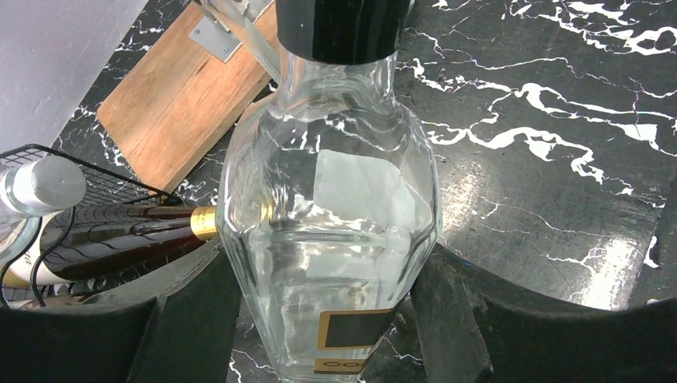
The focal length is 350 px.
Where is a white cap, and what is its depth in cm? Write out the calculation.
Location: (50, 183)
Edges: (38, 159), (58, 211)
Apparent size = sqrt((58 - 38)^2 + (211 - 159)^2) = 56 px
Physical size: about 3.2 cm
Depth = focal length * physical size / apparent size = 350 * 3.2 / 56 = 20.0 cm
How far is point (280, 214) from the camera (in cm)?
8.8
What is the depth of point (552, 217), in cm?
24.2
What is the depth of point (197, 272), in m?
0.095
